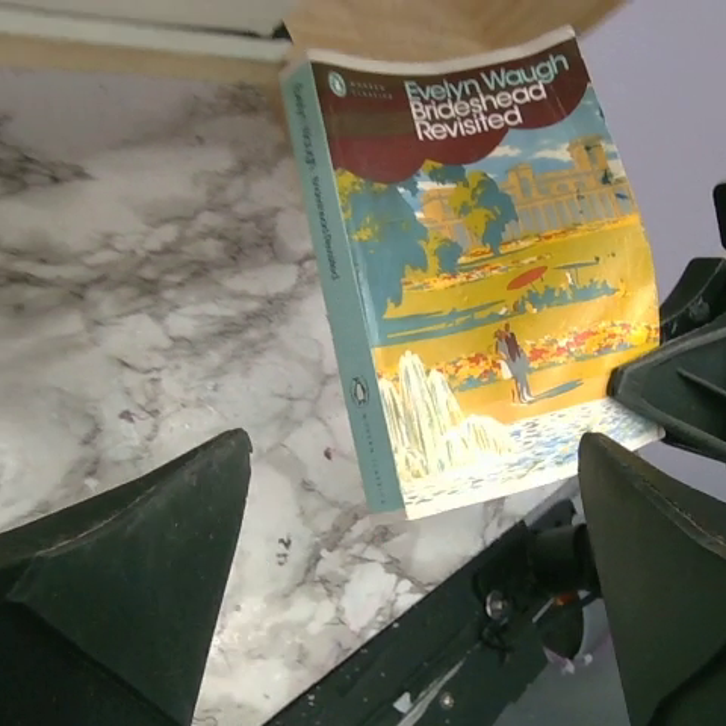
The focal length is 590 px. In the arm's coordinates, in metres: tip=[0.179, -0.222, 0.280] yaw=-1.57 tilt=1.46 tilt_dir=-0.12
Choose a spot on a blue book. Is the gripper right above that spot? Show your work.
Blue book: pixel (484, 250)
Spot straight below the gripper: (56, 585)
Error right in the image: about 0.051 m
Error up in the image: about 0.106 m
Image right, in the arm's axes = (cos(yaw), sin(yaw)) = (cos(-1.57), sin(-1.57)) = (0.001, -1.000)
Image up, in the arm's axes = (-sin(yaw), cos(yaw)) = (1.000, 0.001)
Move = error right * image right + error up * image up = 0.051 * (0.001, -1.000) + 0.106 * (1.000, 0.001) = (0.106, -0.051) m
Target = tip + move = (0.179, -0.222) + (0.106, -0.051) = (0.285, -0.273) m
Distance to move = sqrt(0.106^2 + (-0.051)^2) = 0.118 m
Lined up (within 0.02 m)? 0.118 >= 0.02, so no
